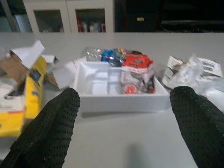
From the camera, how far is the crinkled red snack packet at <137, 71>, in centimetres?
Roughly 28.1 centimetres.

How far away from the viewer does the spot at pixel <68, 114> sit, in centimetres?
8.1 centimetres or so.

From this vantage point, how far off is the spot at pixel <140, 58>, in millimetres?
The depth is 301 millimetres.

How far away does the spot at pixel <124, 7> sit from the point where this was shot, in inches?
Around 41.1 inches.

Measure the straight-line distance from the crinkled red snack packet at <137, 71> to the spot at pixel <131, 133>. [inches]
About 5.0 inches apart.

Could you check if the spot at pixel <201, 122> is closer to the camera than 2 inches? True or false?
False.

